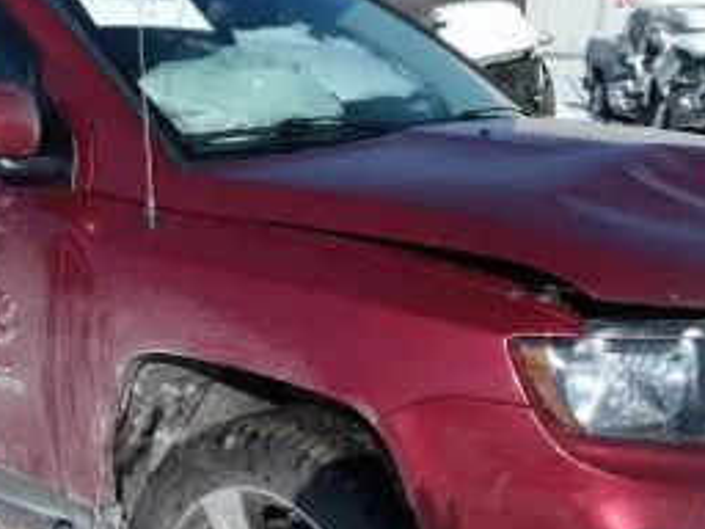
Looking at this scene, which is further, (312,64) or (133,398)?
(312,64)

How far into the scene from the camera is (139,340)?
2.82 metres

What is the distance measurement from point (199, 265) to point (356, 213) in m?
0.36

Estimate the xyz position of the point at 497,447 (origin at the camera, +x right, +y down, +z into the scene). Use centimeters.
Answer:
(25, 32, 235)

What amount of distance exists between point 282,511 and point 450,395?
58cm

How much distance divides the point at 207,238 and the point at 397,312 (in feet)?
1.67

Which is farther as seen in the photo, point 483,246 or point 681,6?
point 681,6

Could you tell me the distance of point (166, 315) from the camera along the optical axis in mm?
2770

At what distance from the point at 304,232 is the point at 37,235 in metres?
0.71

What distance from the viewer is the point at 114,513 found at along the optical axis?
300 centimetres

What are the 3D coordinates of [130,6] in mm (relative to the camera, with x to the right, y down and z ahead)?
(-549, -635, 3306)

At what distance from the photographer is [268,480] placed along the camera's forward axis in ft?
8.64

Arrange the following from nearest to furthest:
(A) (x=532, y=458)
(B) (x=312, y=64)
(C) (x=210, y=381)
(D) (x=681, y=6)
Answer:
1. (A) (x=532, y=458)
2. (C) (x=210, y=381)
3. (B) (x=312, y=64)
4. (D) (x=681, y=6)

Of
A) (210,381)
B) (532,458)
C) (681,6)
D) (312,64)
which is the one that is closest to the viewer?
(532,458)

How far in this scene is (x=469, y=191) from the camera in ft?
8.65

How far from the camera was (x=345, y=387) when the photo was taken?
8.22 ft

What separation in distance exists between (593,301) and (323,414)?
600 millimetres

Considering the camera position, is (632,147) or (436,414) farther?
(632,147)

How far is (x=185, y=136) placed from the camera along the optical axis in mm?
3006

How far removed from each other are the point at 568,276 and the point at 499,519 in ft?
1.46

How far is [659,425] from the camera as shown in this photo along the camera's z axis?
2.37 meters

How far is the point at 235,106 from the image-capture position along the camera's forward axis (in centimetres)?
320

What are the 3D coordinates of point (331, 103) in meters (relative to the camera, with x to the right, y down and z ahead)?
(-0.05, -0.41, 3.40)
